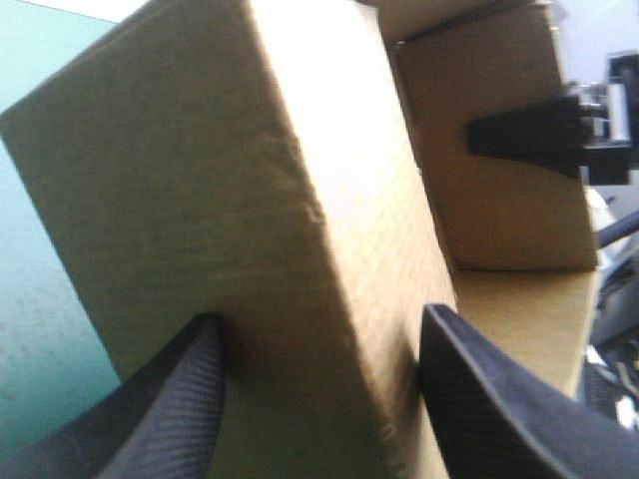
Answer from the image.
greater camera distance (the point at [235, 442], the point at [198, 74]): The point at [235, 442]
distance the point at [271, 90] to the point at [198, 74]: 0.016 m
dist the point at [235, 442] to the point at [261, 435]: 0.011 m
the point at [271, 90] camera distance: 0.090 m
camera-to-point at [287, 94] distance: 0.092 m
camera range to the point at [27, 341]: 0.312 m
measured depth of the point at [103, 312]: 0.139 m
